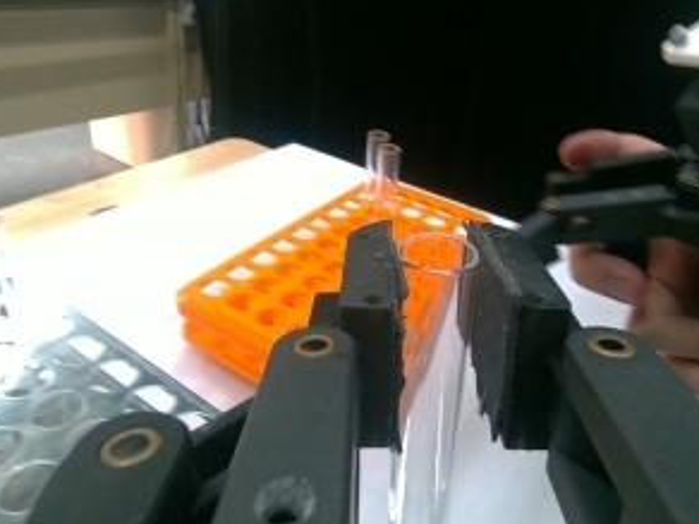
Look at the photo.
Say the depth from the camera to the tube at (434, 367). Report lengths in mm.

Approximately 97 millimetres.

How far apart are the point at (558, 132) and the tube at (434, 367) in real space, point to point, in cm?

Best guess: 108.3 centimetres.

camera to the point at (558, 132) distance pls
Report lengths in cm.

Depth: 105.3 centimetres.

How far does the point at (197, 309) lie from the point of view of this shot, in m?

Estimated at 0.307 metres.

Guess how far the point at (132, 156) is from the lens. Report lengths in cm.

It's 201.4 centimetres away.

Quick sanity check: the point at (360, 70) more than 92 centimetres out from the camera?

yes

